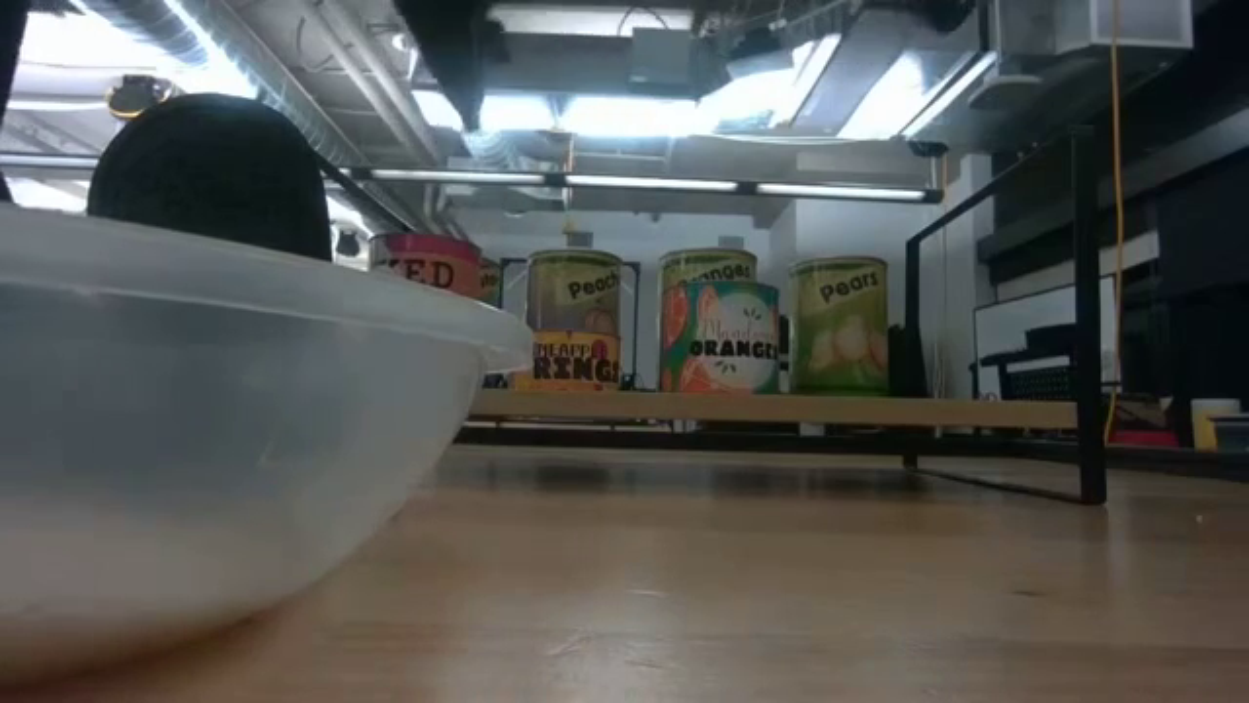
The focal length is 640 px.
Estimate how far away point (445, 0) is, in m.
0.377
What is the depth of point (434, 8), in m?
0.383
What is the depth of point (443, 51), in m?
0.387
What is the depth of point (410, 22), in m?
0.379
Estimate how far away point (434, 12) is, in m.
0.386
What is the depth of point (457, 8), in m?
0.382
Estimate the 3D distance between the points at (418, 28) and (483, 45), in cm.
5.1
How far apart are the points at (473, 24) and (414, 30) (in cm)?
3.5
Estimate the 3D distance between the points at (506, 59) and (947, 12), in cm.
29.8
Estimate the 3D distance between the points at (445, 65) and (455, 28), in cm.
2.3
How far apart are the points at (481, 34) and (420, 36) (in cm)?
5.3
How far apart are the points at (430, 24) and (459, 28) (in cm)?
1.8
